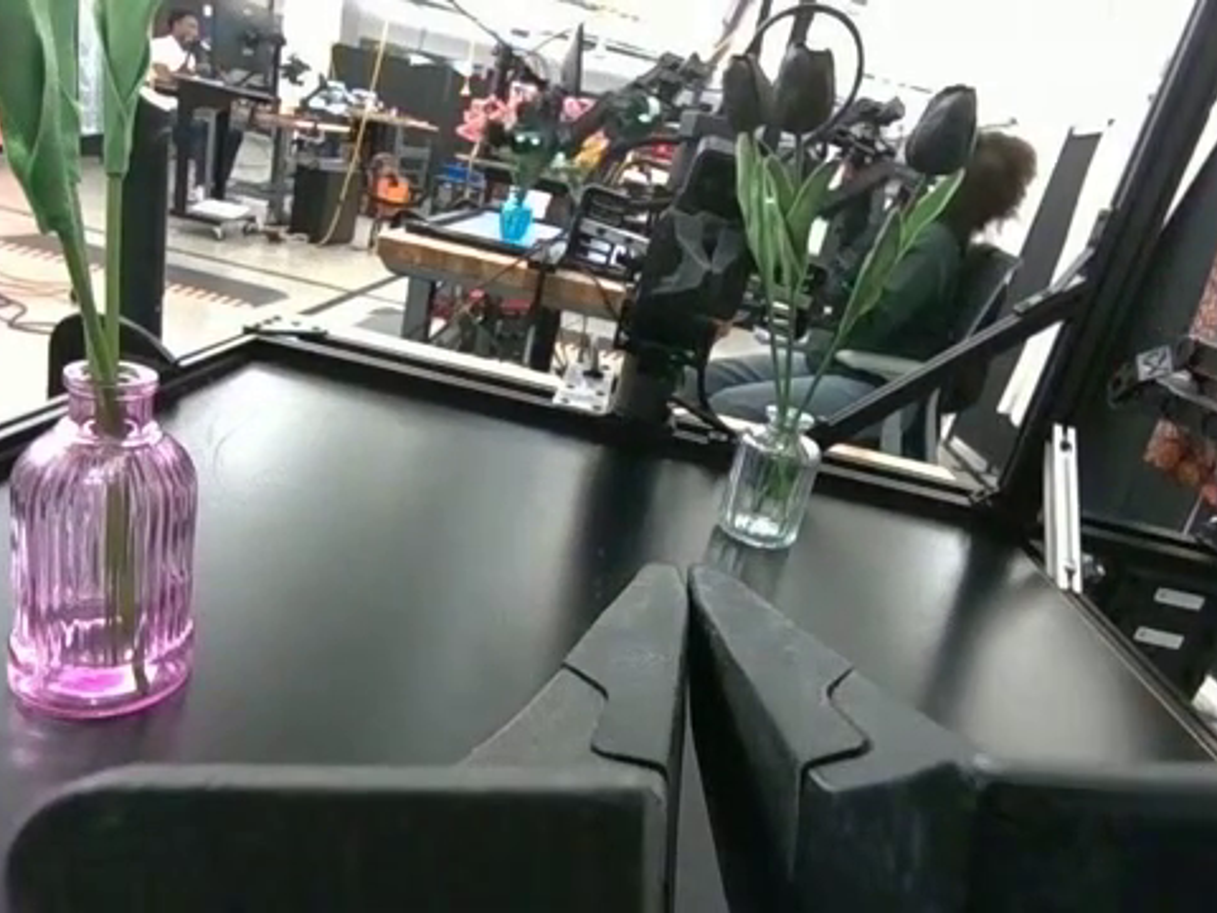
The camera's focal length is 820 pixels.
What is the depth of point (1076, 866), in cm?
3.6
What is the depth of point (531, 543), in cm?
52.6
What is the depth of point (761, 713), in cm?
7.0
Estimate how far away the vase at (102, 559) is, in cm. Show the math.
Real span: about 12.5 cm
Edges: (100, 717), (105, 387)
Span in pixels = sqrt((105 - 100)^2 + (717 - 387)^2) = 330 px
Distance from the camera = focal length * real span / span in pixels = 820 * 12.5 / 330 = 31.1 cm
